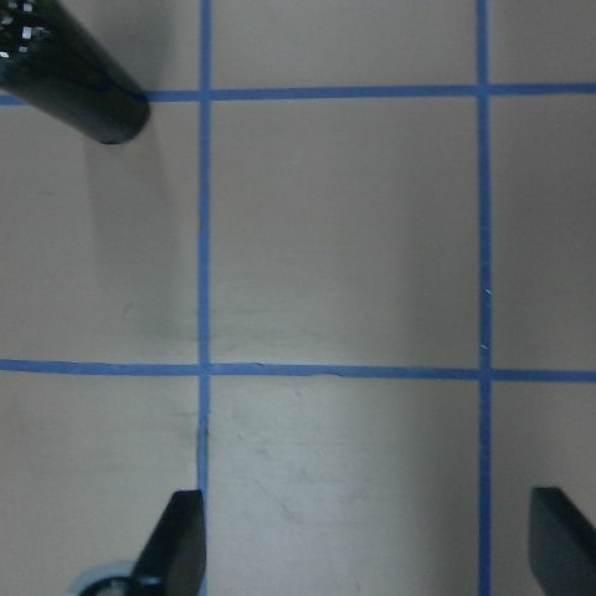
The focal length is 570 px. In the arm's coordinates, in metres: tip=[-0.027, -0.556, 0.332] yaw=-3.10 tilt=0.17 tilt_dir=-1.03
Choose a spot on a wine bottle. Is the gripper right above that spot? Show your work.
Wine bottle: at (26, 46)
Spot straight below the gripper: (365, 383)
Error right in the picture ≈ -0.202 m
Error up in the picture ≈ 0.221 m
Picture right, in the arm's axes = (cos(yaw), sin(yaw)) = (cos(-3.10), sin(-3.10)) = (-0.999, -0.042)
Picture up, in the arm's axes = (-sin(yaw), cos(yaw)) = (0.042, -0.999)
Move = error right · picture right + error up · picture up = -0.202 · (-0.999, -0.042) + 0.221 · (0.042, -0.999) = (0.211, -0.212) m
New position = tip + move = (-0.027, -0.556) + (0.211, -0.212) = (0.184, -0.768) m
Distance to move = √(0.211² + (-0.212)²) = 0.299 m
Lined up (within 0.02 m)? 0.299 ≥ 0.02, so no
